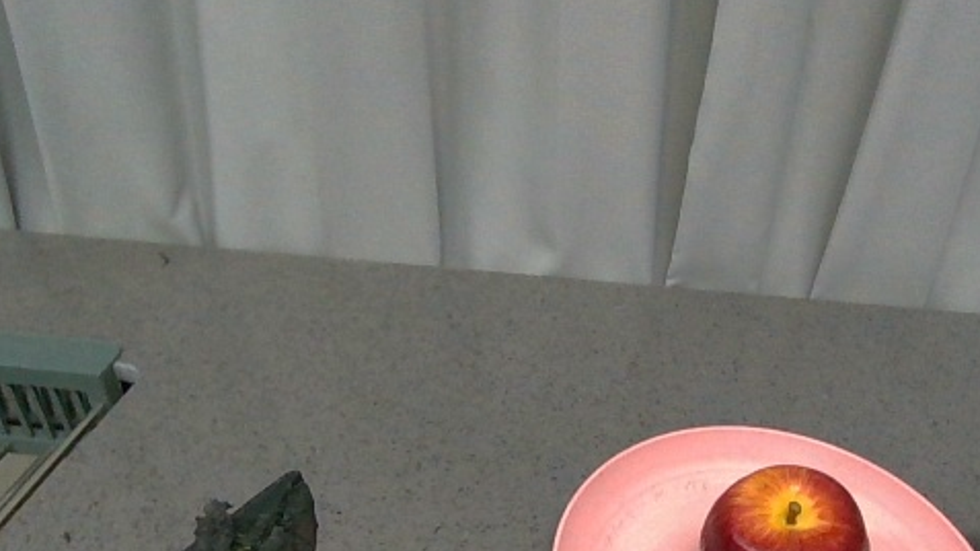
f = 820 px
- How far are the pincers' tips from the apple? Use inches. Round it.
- 12in.
